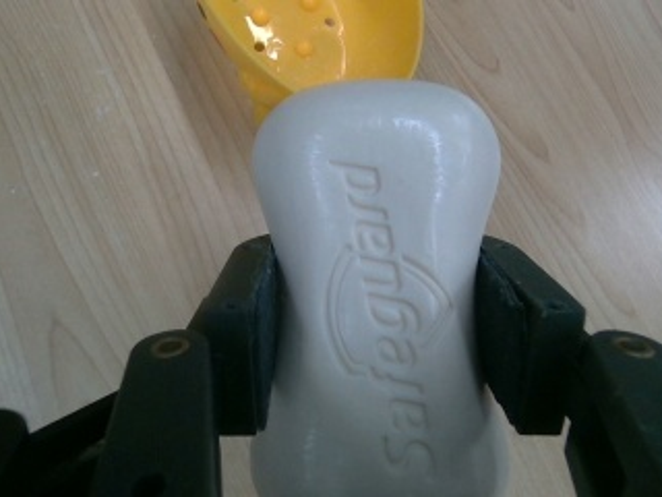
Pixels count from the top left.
> Given 15 cm, is the spot at column 216, row 104 nearer the camera than that?
No
> Given 9.9 cm, is the yellow dish @ column 313, row 40 nearer the camera than that?
No
> Given 22 cm, is the spot at column 249, row 61 nearer the camera than that?
Yes
> Given 32 cm, is the spot at column 56, row 172 nearer the camera than that?
Yes
> Given 34 cm, is the spot at column 578, row 96 nearer the camera than that?
Yes
> Given 12 cm, is the spot at column 315, row 220 nearer the camera than that?
Yes
